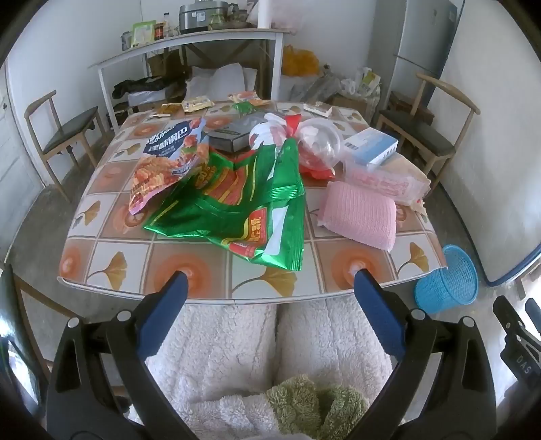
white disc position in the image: Can't see any white disc
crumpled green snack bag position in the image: (243, 202)
